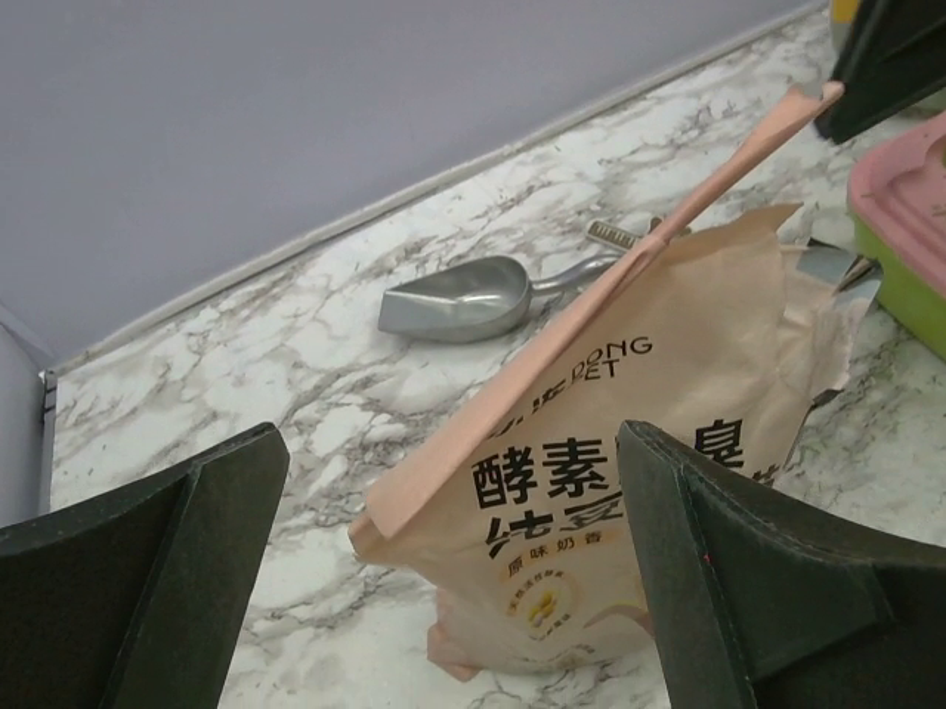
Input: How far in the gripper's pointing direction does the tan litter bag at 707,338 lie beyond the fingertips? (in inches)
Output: Around 1.9 in forward.
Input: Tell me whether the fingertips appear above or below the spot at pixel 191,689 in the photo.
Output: In the photo, the fingertips are above the spot at pixel 191,689.
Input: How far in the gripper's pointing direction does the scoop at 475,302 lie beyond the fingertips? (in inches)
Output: Around 12.4 in forward.
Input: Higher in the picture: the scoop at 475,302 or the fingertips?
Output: The scoop at 475,302 is higher in the picture.
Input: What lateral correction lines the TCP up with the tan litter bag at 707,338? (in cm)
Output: Should be 8.5 cm to the right.
